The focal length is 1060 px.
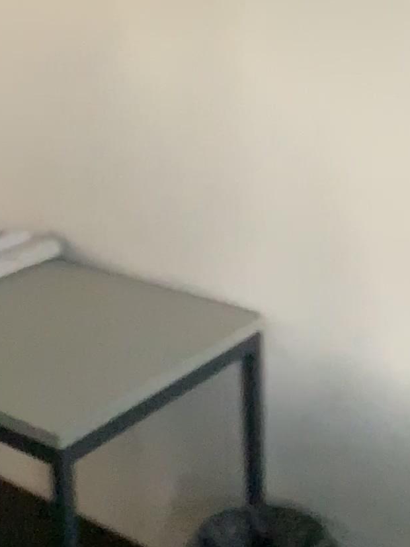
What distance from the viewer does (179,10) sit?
83.9 inches

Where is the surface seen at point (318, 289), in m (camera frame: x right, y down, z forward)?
(0.22, 0.03, 2.12)

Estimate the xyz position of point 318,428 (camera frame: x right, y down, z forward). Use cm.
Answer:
(23, 31, 223)

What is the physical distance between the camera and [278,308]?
2.20 metres

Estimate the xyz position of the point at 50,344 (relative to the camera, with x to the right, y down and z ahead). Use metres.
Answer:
(-0.30, 0.14, 2.10)

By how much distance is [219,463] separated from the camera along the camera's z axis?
2464 mm

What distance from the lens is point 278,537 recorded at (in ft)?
7.56

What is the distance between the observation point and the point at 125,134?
2328 millimetres

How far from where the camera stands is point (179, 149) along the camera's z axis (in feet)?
7.36

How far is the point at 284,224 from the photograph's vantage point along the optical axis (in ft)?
6.98

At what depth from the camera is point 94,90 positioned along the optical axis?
234 centimetres

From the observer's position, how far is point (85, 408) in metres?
1.87
